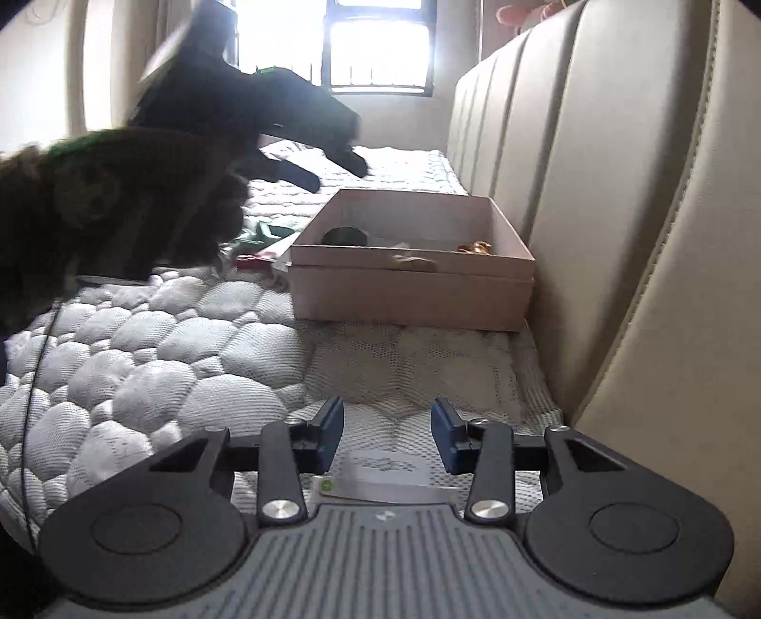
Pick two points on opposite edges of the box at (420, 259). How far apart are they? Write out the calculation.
True size ~ 19.6 cm
Edge pixels: (290, 252), (535, 266)
Size in pixels = sqrt((535 - 290)**2 + (266 - 252)**2) = 245 px
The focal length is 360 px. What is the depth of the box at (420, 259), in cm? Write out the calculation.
Depth = focal length * true size / size in pixels = 360 * 19.6 / 245 = 28.8 cm
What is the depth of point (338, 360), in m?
0.27
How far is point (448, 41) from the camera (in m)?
1.65
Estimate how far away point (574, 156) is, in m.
0.23
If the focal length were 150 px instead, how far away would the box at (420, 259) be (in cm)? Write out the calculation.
Depth = focal length * true size / size in pixels = 150 * 19.6 / 245 = 12.0 cm
